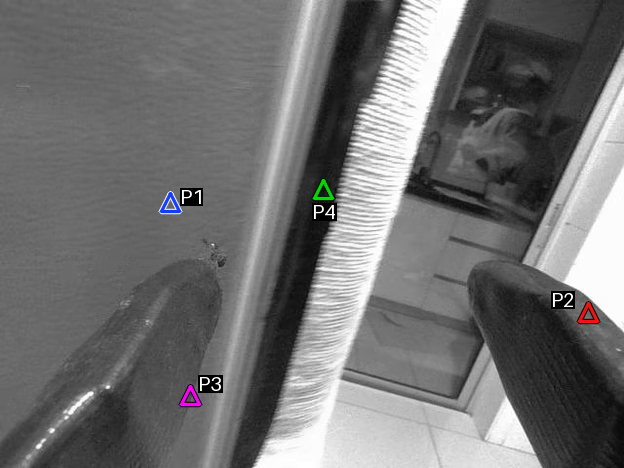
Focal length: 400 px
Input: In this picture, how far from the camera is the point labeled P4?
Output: 11.0 centimeters
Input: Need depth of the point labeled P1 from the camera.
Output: 11.5 centimeters
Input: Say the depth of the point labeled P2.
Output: 6.7 centimeters
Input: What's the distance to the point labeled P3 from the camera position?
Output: 8.5 centimeters
